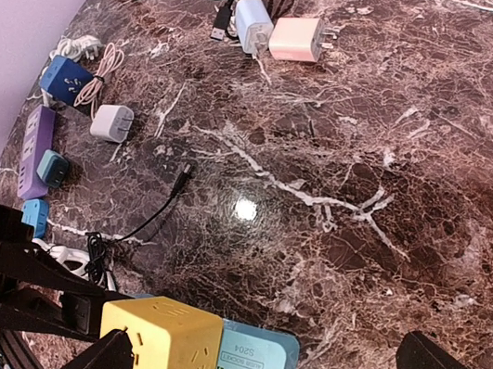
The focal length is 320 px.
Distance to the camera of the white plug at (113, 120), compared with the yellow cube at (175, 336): farther.
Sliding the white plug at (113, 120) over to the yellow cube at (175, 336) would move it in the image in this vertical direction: down.
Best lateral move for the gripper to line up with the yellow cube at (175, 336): left.
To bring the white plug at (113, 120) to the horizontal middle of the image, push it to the right.
